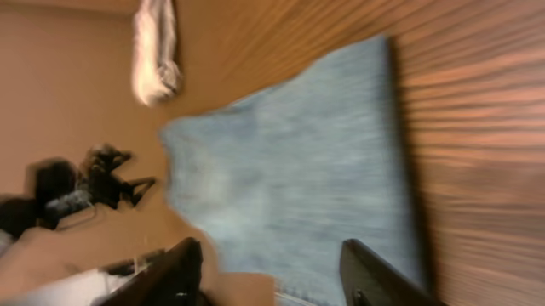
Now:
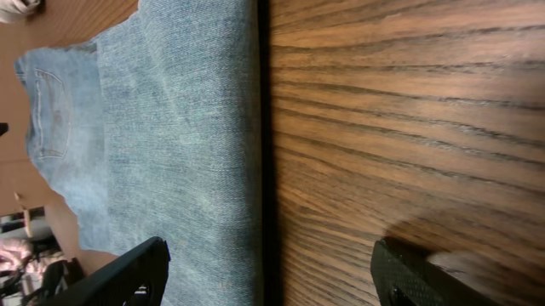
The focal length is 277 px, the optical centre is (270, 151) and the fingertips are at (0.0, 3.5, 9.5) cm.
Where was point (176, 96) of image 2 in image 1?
[337, 130]
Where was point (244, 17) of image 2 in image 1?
[385, 73]
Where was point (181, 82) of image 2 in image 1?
[344, 120]
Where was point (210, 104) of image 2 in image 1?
[372, 130]
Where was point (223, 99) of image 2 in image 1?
[383, 126]
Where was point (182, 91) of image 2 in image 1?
[344, 126]
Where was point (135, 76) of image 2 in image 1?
[292, 123]
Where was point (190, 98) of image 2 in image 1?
[352, 129]
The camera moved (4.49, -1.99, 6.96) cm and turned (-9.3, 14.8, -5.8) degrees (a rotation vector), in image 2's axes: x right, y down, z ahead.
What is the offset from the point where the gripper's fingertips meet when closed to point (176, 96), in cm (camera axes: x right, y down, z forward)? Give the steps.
Same point in image 1: (337, 130)
Lens distortion: small
Without the rotation = (337, 130) rotated by (9.3, -14.8, 5.8) degrees = (269, 88)
Parallax in x = 269 - 176 = 93 px
Pixels from centre = 269 - 270 = -1 px
Depth = (focal length · move right - pixels from centre · move ahead) / parallax = (277 · 4.49 - (-1) · 6.96) / 93 = (1243.73 - (-6.96)) / 93 = 1250.69 / 93 = 13.4 cm
Right of the camera = (x - centre x) · depth / focal length = (176 - 270) · 13.4 / 277 = -4.5 cm
Down from the camera = (y - centre y) · depth / focal length = (96 - 151) · 13.4 / 277 = -2.7 cm
Offset = (right, down, depth) - fingertips = (-4.5, -2.7, 13.4) - (0.0, 3.5, 9.5) = (-4.5, -6.2, 3.9) cm
Between the fingers? no
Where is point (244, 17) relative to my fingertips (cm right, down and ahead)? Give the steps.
Same point in image 1: (385, 73)
Lens distortion: small
Without the rotation = (385, 73) rotated by (9.3, -14.8, 5.8) degrees = (321, 38)
Parallax in x = 321 - 244 = 77 px
Pixels from centre = 321 - 270 = 51 px
Depth = (focal length · move right - pixels from centre · move ahead) / parallax = (277 · 4.49 - 51 · 6.96) / 77 = (1243.73 - 354.96) / 77 = 888.77 / 77 = 11.5 cm
Right of the camera = (x - centre x) · depth / focal length = (244 - 270) · 11.5 / 277 = -1.1 cm
Down from the camera = (y - centre y) · depth / focal length = (17 - 151) · 11.5 / 277 = -5.6 cm
Offset = (right, down, depth) - fingertips = (-1.1, -5.6, 11.5) - (0.0, 3.5, 9.5) = (-1.1, -9.1, 2.0) cm
Between the fingers? no
